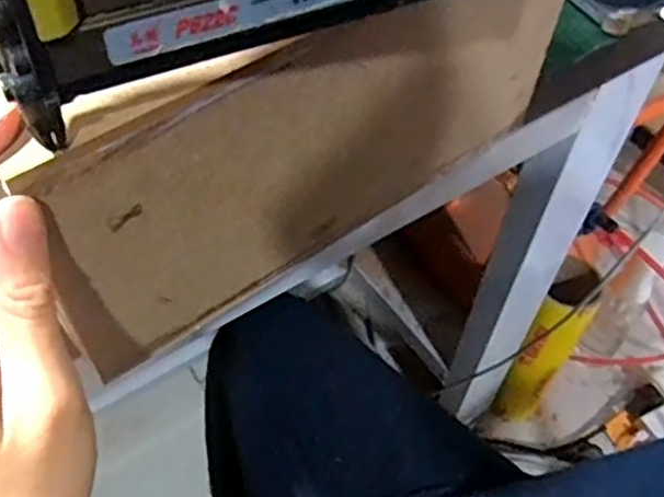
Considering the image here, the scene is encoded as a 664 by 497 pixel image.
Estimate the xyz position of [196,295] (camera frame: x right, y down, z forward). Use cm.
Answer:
(-5.6, 1.9, 28.9)

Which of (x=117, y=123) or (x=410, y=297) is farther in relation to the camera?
(x=410, y=297)

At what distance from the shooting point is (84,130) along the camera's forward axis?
20.3cm

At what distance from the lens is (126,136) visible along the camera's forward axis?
0.211m

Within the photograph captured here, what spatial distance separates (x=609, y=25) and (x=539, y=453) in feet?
2.494

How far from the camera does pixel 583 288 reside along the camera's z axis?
897 millimetres

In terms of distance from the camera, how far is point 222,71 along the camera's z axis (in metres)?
0.218

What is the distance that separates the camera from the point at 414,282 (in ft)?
3.339

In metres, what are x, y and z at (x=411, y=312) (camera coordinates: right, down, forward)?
(0.111, 0.090, 1.001)

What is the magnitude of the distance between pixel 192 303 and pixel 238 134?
0.271 feet

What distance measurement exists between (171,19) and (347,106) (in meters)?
0.111

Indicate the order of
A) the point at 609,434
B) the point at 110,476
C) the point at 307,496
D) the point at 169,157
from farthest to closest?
the point at 609,434
the point at 110,476
the point at 307,496
the point at 169,157

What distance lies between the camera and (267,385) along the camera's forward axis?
55.9cm

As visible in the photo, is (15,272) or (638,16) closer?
(15,272)

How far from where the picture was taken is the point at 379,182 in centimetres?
33.1

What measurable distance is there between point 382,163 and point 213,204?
9.7 cm

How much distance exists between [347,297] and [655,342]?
20.15 inches

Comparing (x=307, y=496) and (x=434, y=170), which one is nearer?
(x=434, y=170)

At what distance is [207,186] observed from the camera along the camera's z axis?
0.248 metres

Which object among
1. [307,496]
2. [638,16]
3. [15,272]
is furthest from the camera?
[307,496]

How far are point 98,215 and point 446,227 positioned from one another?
2.543 feet

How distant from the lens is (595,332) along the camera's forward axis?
1146mm

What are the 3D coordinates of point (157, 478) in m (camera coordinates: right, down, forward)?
(-0.241, 0.318, 0.957)
